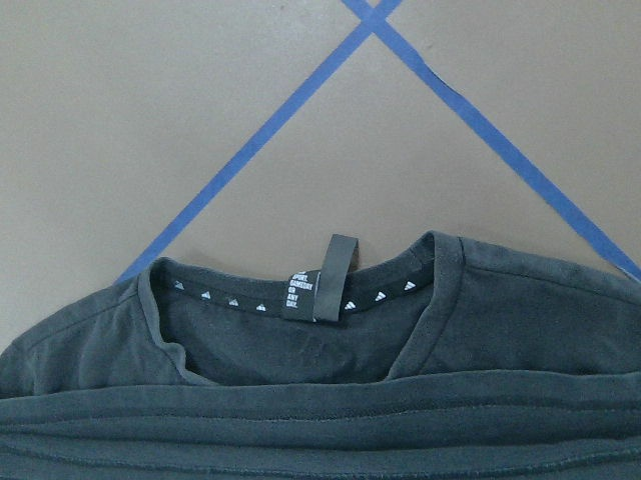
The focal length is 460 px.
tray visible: False.
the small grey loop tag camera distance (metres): 0.285
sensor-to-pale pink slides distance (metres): Not visible.
